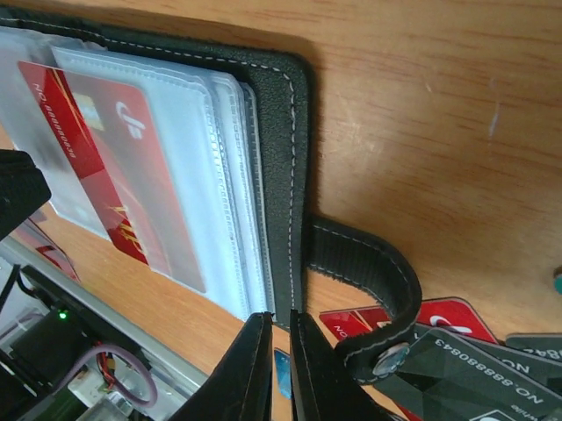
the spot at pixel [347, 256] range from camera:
9 centimetres
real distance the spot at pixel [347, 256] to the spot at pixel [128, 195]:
8 centimetres
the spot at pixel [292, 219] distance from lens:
9 centimetres
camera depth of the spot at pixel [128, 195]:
12 centimetres
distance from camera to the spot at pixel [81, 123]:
11 centimetres
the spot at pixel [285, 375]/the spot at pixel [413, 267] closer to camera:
the spot at pixel [413, 267]
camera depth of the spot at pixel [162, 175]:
10 centimetres
